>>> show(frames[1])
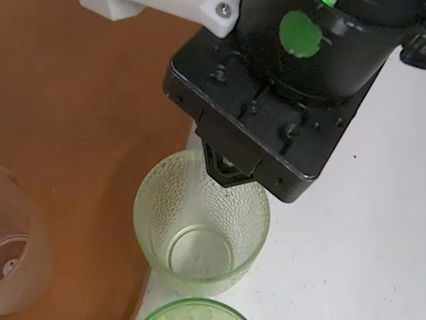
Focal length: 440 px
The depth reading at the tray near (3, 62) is thirty-seven centimetres.
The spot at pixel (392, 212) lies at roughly thirty-three centimetres from the camera.
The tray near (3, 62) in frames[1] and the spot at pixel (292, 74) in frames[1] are twenty-nine centimetres apart.
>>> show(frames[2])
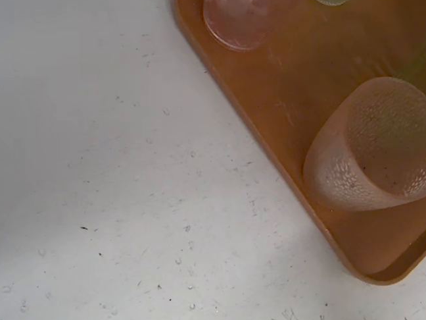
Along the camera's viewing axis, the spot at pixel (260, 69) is thirty-five centimetres out.
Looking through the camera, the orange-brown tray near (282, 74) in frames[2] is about thirty-six centimetres away.
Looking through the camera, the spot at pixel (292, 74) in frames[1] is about sixteen centimetres away.
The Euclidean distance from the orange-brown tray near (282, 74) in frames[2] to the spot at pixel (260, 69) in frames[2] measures two centimetres.
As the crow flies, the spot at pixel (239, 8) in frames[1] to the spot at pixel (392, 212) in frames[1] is twenty-two centimetres.
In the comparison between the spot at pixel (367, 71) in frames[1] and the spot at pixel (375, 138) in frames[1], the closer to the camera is the spot at pixel (367, 71) in frames[1].
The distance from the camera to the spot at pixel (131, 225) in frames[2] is twenty-nine centimetres.
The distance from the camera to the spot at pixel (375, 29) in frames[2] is forty centimetres.
